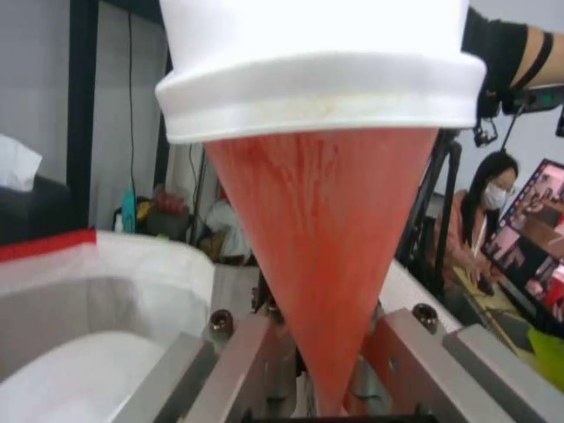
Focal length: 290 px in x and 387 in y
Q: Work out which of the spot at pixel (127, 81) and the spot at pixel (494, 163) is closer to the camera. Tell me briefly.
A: Going with the spot at pixel (127, 81).
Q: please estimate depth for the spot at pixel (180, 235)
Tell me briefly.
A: It's 120.1 centimetres away.
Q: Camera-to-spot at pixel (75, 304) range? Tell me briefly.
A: 19.7 centimetres.
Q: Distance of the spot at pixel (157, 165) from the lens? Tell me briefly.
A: I'd say 135.9 centimetres.
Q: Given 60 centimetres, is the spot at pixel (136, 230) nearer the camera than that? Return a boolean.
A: False
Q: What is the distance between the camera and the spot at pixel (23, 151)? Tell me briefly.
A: Looks like 56.8 centimetres.
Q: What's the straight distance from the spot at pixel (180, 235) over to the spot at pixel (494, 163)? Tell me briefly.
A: Around 184.1 centimetres.
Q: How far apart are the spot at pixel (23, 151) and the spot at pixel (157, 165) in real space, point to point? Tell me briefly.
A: About 79.9 centimetres, straight-line.
